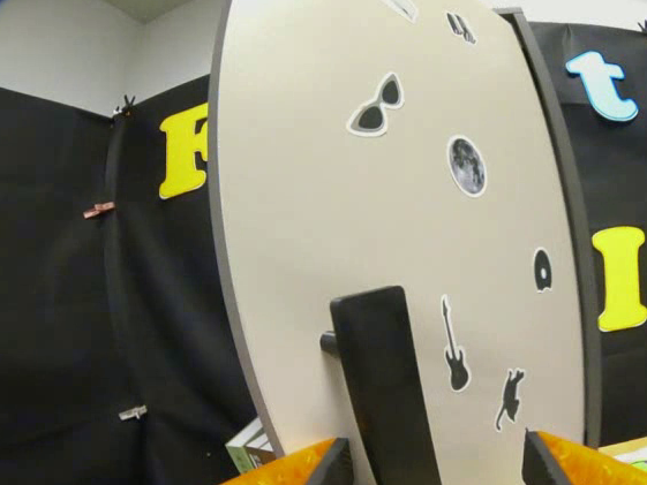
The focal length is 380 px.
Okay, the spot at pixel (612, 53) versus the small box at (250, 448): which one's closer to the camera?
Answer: the small box at (250, 448)
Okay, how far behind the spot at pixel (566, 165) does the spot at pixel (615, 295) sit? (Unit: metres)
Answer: 0.347 m
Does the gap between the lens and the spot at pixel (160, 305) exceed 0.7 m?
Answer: yep
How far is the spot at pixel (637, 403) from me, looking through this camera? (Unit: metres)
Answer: 0.639 m
